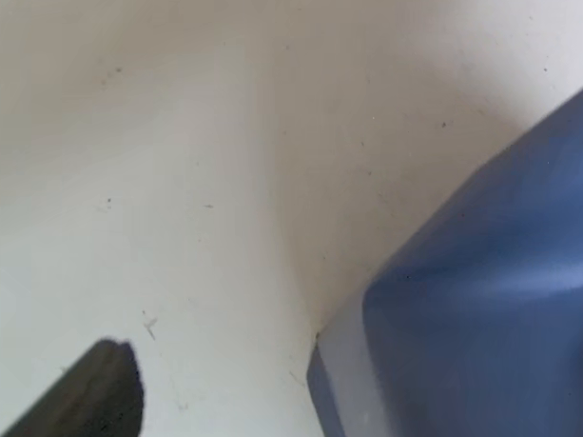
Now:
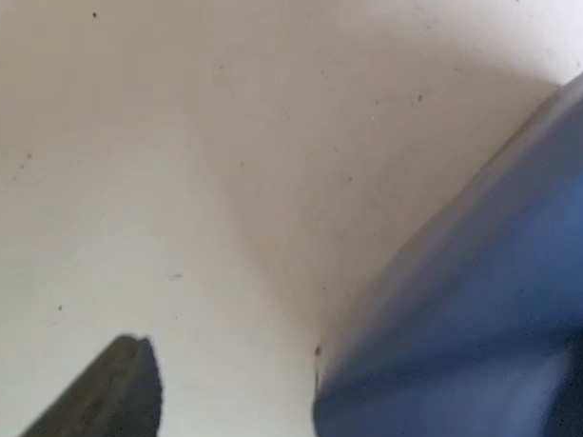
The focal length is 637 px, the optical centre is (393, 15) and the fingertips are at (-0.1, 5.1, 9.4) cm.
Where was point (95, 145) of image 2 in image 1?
[173, 78]
